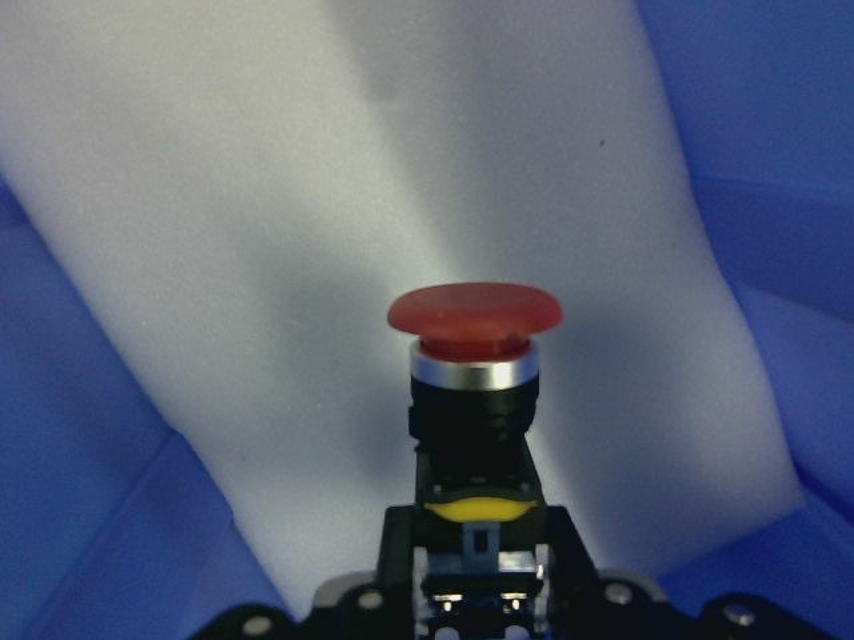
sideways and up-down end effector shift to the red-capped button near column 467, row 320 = left 0.3 cm; up 6.0 cm
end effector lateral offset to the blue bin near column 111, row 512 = left 8.9 cm
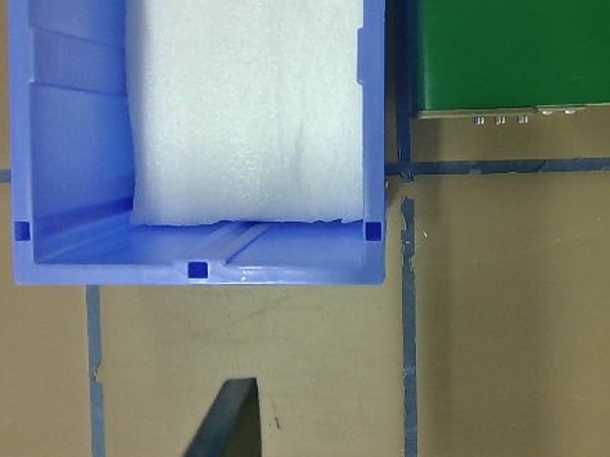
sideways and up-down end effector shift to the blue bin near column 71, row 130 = left 21.2 cm; up 4.9 cm
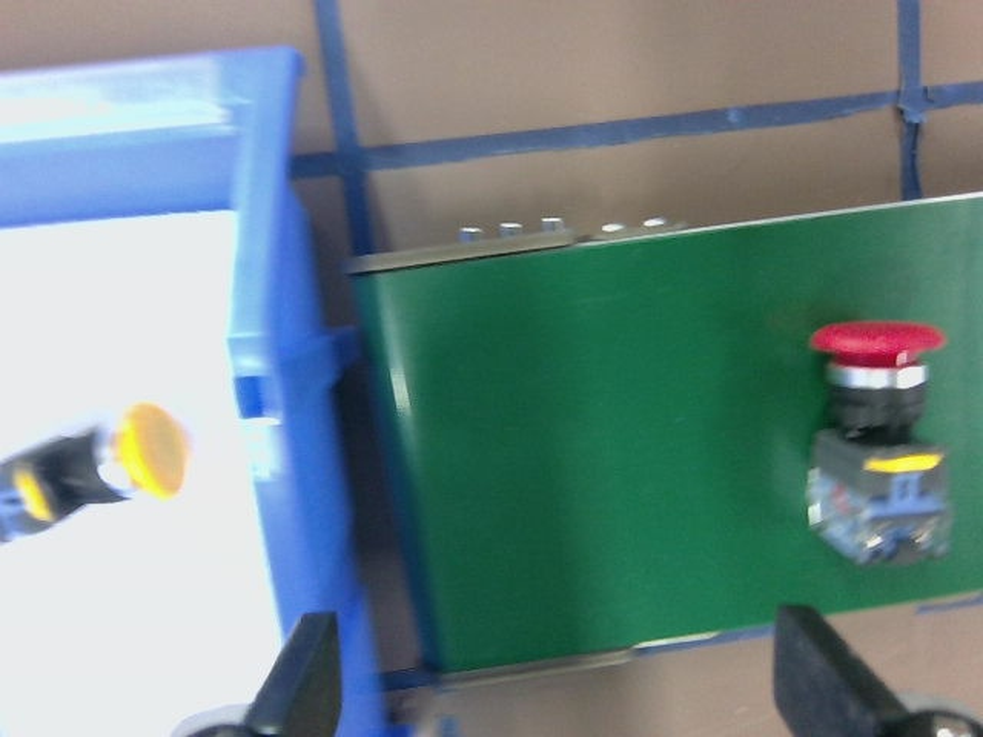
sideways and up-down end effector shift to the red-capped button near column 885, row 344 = right 11.6 cm; up 5.7 cm
